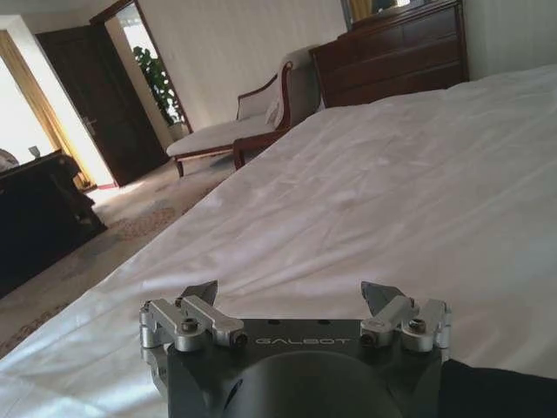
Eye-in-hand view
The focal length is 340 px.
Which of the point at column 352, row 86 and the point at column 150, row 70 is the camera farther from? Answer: the point at column 150, row 70
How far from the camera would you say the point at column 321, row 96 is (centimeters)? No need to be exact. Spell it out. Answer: three hundred eleven centimetres
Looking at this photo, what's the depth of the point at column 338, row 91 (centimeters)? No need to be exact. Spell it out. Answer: two hundred ninety-six centimetres
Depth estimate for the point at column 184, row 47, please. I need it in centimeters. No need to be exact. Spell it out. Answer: three hundred ninety-nine centimetres
